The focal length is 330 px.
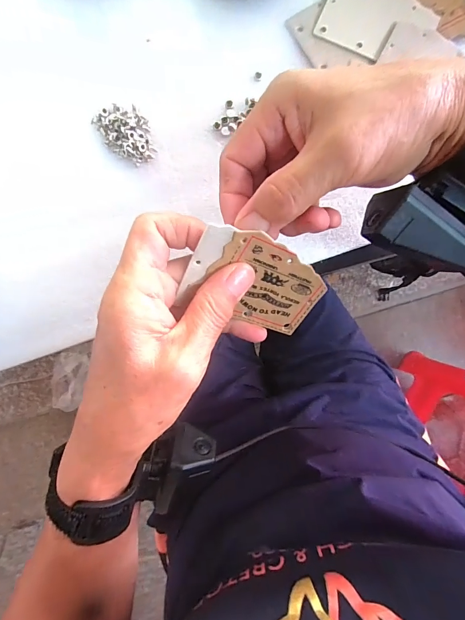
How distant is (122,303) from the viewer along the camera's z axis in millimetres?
152

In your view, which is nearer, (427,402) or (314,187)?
(314,187)

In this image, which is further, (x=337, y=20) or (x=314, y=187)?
(x=337, y=20)

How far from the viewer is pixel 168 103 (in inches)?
10.37

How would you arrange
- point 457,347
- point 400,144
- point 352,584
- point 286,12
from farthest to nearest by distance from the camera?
point 457,347
point 286,12
point 352,584
point 400,144

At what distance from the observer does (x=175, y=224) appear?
166 millimetres

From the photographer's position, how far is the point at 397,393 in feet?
1.477

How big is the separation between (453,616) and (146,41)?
418 millimetres

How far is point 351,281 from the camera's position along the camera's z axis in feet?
3.345

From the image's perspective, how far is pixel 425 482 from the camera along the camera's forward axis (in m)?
0.308

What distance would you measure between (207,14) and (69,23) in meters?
0.108

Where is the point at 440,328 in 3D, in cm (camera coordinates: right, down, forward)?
(63.0, 5.6, 100.9)

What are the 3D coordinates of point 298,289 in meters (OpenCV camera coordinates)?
(0.039, -0.012, 0.198)

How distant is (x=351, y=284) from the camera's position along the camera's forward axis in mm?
1021

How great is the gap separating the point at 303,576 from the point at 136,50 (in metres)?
0.394

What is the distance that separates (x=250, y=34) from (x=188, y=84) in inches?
2.49

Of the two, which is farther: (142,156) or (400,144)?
(142,156)

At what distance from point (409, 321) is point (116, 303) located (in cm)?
105.0

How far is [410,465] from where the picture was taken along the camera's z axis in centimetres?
33.5

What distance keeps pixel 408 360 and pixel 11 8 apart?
3.435 feet

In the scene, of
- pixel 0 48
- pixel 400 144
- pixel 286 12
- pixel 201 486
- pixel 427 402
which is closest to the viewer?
pixel 400 144

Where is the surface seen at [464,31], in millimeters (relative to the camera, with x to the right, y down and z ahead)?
(180, -216, 259)

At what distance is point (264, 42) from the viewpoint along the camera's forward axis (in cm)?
26.5
